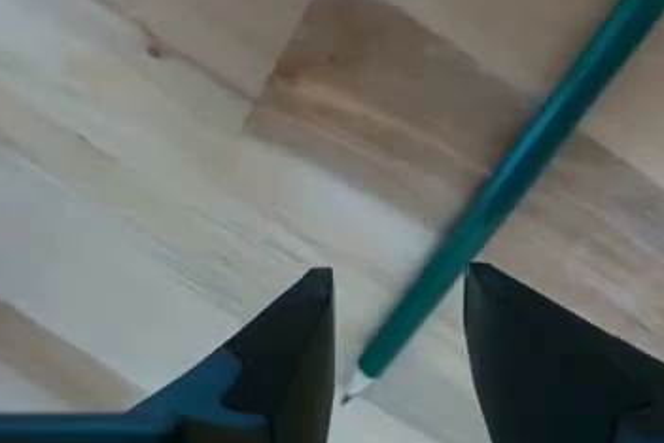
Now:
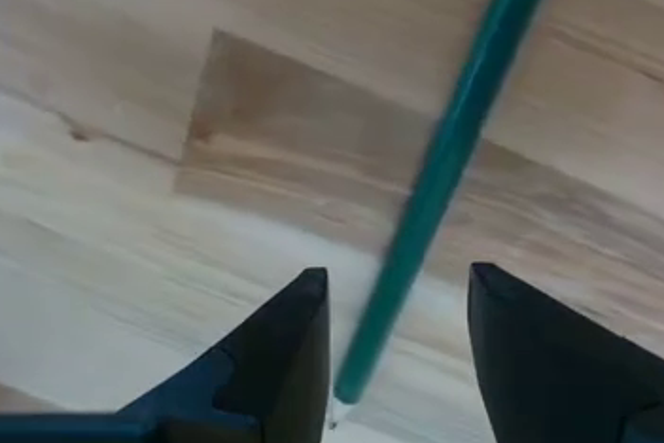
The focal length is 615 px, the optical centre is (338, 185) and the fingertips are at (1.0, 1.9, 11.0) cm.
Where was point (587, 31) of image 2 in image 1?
out of view
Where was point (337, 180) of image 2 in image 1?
[417, 147]
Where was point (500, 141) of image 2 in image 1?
[595, 135]
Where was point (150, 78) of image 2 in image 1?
[247, 6]
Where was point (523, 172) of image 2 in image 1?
[610, 171]
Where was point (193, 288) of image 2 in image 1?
[238, 236]
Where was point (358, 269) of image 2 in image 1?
[413, 243]
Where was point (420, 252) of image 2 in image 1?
[483, 237]
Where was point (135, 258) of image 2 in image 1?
[184, 193]
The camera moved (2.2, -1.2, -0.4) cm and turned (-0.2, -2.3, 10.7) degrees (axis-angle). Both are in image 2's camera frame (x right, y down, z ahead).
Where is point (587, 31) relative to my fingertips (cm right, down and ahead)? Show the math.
Match in image 1: out of view, so can't triangulate
Depth by eye ~ 11.7 cm
Right of the camera = (x - centre x) * depth / focal length = (587 - 338) * 11.7 / 615 = 4.7 cm
Down from the camera = (y - centre y) * depth / focal length = (31 - 185) * 11.7 / 615 = -2.9 cm
Offset = (right, down, depth) - fingertips = (4.7, -2.9, 11.7) - (1.0, 1.9, 11.0) = (3.7, -4.8, 0.7) cm
Between the fingers? no
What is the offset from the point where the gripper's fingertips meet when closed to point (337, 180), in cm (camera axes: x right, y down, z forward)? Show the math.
Match in image 1: (417, 147)
Lens distortion: small
Corrected for the turn = (417, 147) rotated by (0.2, 2.3, -10.7) degrees = (433, 128)
Shift in x = 433 - 337 = 96 px
Pixels from centre = 433 - 338 = 95 px
Depth = (focal length * move right - pixels from centre * move ahead) / shift = (615 * 2.2 - 95 * (-0.4)) / 96 = (1353 - (-38)) / 96 = 1391 / 96 = 14.5 cm
Right of the camera = (x - centre x) * depth / focal length = (337 - 338) * 14.5 / 615 = 0.0 cm
Down from the camera = (y - centre y) * depth / focal length = (180 - 185) * 14.5 / 615 = -0.1 cm
Offset = (right, down, depth) - fingertips = (0.0, -0.1, 14.5) - (1.0, 1.9, 11.0) = (-1.0, -2.0, 3.5) cm
Between the fingers? no
